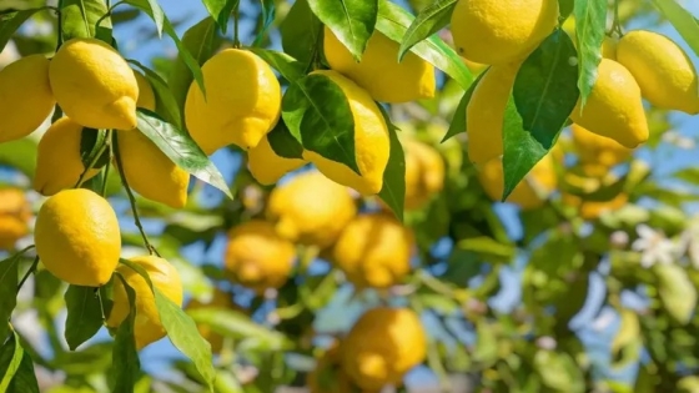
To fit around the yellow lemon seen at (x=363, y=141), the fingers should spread 0.06 meters.
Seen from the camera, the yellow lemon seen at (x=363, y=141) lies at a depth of 1.23 meters.
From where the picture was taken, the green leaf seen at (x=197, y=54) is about 1.38 meters away.
